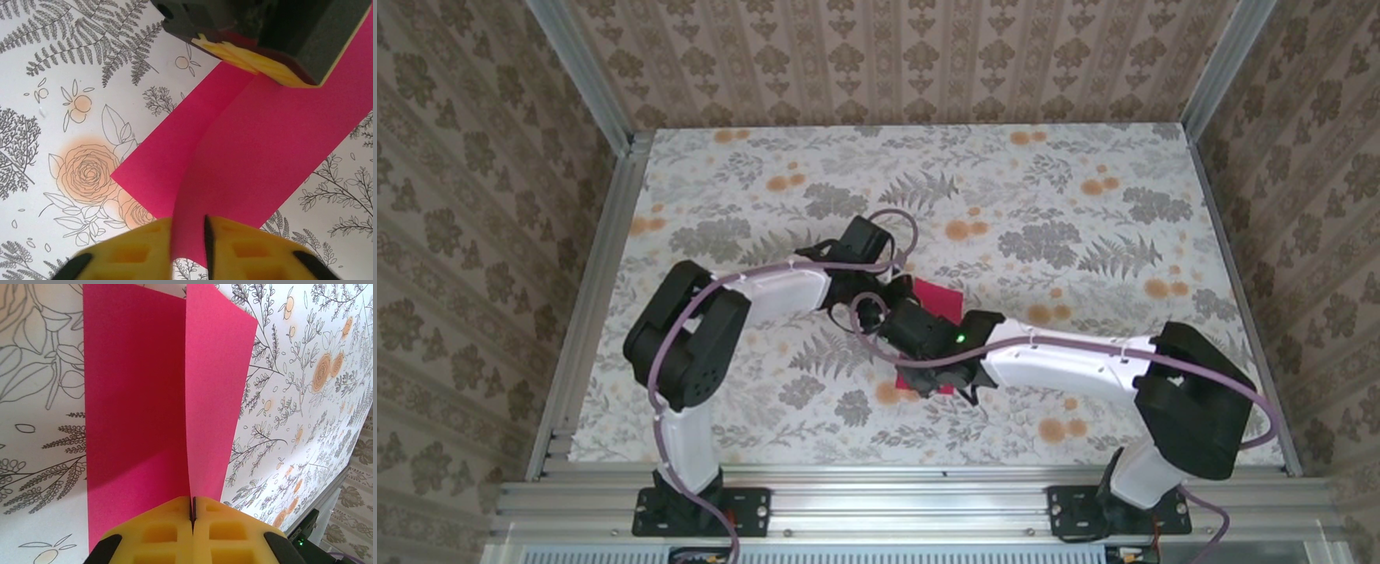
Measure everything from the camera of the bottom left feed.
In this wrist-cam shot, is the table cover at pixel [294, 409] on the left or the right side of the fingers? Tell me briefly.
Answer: Hmm, right.
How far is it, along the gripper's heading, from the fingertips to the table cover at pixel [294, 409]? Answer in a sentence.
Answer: The table cover at pixel [294, 409] is 128 mm ahead.
